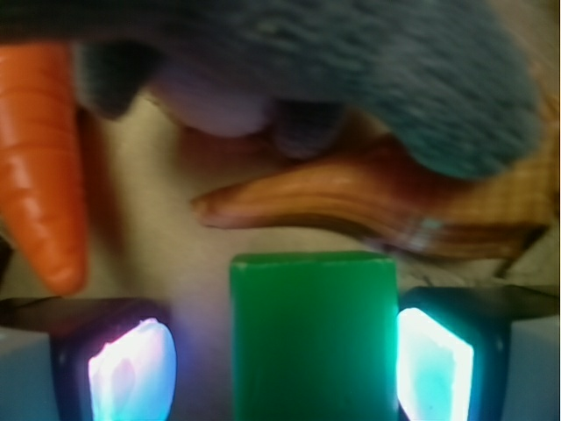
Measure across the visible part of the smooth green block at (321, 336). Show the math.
Real size ≈ 2.9 cm
Edge pixels: (233, 336), (396, 336)
Apparent size = 396 - 233 = 163 px
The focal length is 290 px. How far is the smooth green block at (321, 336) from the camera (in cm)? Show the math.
Depth = focal length × real size / apparent size = 290 × 2.9 / 163 = 5.2 cm
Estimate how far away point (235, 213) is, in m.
0.06
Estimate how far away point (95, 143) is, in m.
0.07
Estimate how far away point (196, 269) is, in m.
0.07
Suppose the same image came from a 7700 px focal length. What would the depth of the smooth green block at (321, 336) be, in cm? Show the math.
Depth = focal length × real size / apparent size = 7700 × 2.9 / 163 = 137.0 cm
